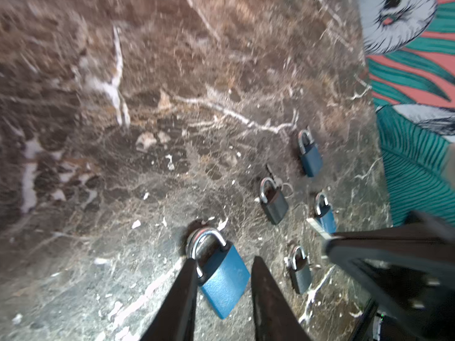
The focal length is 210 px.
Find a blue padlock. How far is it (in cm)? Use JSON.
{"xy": [311, 157], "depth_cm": 29.4}
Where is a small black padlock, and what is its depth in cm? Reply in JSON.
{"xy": [300, 274], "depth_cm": 25.6}
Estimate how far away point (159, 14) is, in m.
0.184
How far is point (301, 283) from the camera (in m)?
0.256
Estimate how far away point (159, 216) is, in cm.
16.5
